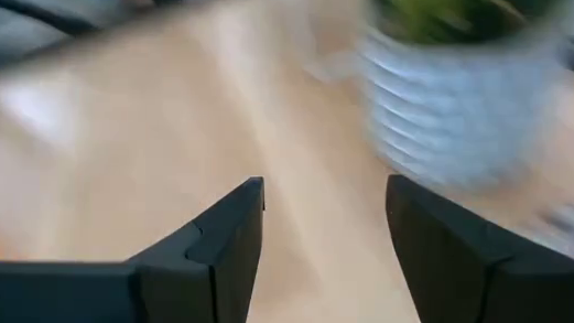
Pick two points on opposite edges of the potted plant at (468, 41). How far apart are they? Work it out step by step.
Real size ≈ 12.2 cm
Endpoints: (369, 8), (557, 71)
Apparent size = sqrt((557 - 369)^2 + (71 - 8)^2) = 198 px
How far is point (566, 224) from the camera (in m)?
0.236
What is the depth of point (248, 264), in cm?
8.3
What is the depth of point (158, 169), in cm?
35.3
